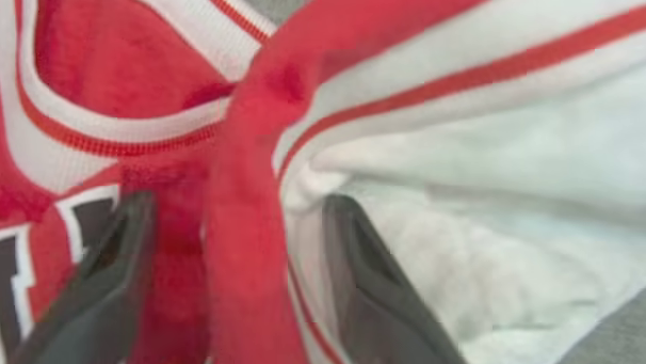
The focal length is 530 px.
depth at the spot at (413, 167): 11.4 cm.
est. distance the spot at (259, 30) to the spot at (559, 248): 8.0 cm.
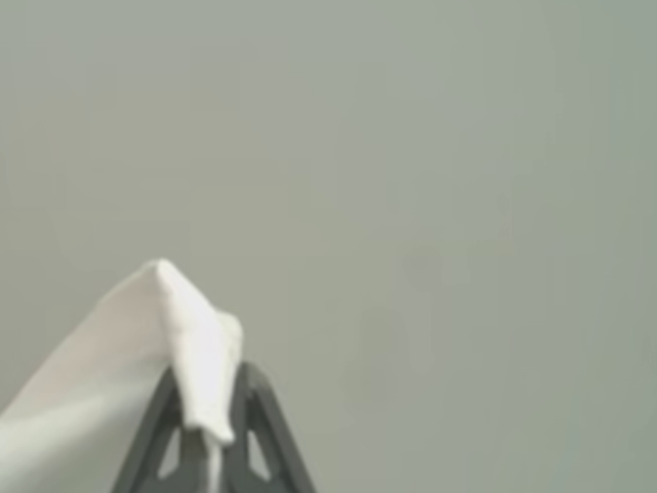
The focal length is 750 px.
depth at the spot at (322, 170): 41.2 cm.
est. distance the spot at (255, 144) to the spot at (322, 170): 3.9 cm.
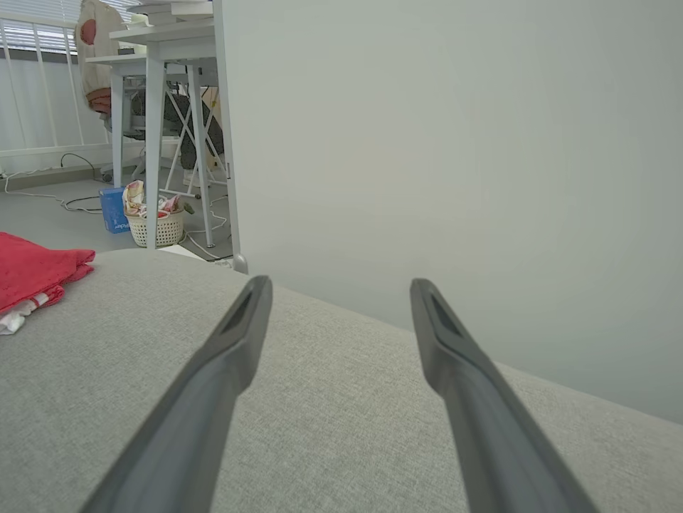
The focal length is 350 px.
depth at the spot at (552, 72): 39.4 cm.
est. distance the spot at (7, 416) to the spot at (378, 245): 49.3 cm.
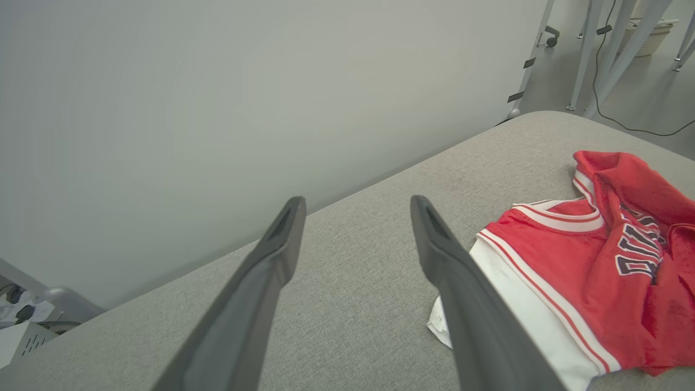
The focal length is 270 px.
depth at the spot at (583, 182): 34.9 cm.
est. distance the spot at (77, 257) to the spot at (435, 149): 81.2 cm.
